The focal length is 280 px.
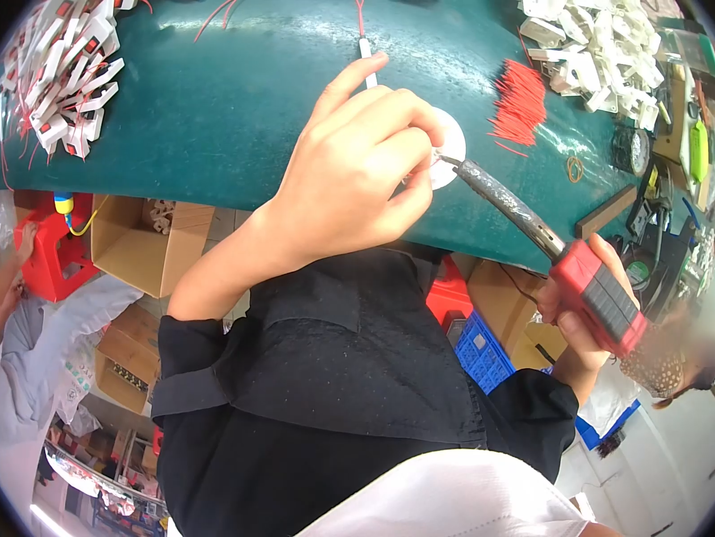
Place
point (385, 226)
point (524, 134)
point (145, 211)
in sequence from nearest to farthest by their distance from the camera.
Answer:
point (385, 226), point (524, 134), point (145, 211)

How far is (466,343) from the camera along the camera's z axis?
1.08 m

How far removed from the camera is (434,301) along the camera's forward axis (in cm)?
84.9

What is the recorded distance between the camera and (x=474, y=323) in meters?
1.06

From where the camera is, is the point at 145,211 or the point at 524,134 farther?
the point at 145,211

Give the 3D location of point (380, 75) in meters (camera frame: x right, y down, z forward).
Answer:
(0.020, -0.178, 0.207)

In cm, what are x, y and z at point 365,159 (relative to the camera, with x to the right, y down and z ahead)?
(0.4, -5.1, 12.1)

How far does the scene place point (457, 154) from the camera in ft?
0.63

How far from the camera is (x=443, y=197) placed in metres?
0.28

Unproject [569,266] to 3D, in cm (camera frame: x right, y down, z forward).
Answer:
(11.9, -0.1, 12.1)

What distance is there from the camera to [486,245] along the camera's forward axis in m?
0.31

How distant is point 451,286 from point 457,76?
737 millimetres

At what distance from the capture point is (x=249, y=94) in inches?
7.94

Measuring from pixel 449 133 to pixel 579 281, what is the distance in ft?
0.46

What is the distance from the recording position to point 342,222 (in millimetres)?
144

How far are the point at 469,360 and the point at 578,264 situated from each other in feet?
3.46

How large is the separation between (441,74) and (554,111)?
0.16m

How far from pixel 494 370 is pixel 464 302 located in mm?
335

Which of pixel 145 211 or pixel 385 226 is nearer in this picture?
pixel 385 226

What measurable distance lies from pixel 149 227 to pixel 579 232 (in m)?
1.32

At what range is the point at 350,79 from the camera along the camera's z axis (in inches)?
5.09

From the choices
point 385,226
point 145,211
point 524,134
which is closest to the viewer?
point 385,226
